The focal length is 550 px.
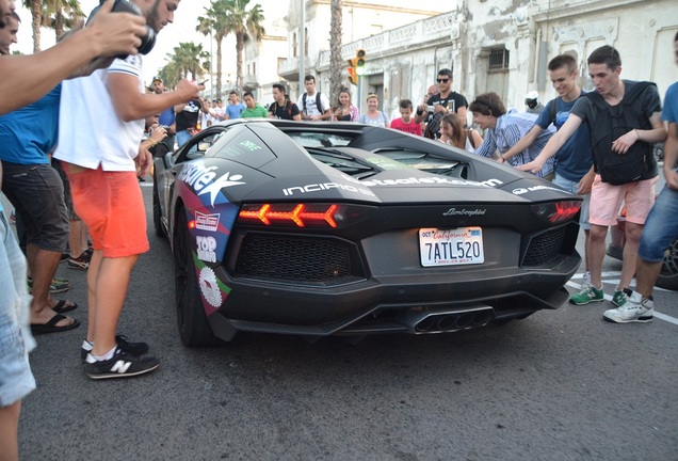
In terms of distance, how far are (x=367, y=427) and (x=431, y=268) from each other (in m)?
0.75

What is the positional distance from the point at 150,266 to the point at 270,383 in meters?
2.71

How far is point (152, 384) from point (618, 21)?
1940 cm

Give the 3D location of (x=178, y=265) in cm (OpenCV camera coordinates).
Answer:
(-95, 20, 326)

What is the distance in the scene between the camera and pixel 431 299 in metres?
2.51

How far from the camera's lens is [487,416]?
2.39 meters

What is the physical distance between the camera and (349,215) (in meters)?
2.35

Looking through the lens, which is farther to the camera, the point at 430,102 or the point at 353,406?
the point at 430,102

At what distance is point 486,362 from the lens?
297 centimetres

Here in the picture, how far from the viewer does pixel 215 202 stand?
2559 millimetres

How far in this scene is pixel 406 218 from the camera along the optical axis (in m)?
2.46

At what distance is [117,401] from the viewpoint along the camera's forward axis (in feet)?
8.14

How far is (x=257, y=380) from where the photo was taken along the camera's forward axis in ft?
8.84

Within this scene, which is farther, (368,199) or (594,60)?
(594,60)

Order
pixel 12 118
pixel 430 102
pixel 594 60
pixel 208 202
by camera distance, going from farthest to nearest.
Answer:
pixel 430 102 > pixel 594 60 > pixel 12 118 > pixel 208 202

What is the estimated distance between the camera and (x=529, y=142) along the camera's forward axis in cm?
443

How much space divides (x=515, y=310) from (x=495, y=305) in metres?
0.12

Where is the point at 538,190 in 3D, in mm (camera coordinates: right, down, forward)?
(1040, -208, 2869)

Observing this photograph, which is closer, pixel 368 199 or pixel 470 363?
pixel 368 199

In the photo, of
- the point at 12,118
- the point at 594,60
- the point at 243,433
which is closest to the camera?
the point at 243,433

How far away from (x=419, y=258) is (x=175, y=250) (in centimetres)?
159

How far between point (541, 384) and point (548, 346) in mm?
556

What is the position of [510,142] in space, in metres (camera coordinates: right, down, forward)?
(1.51, -0.77, 4.85)
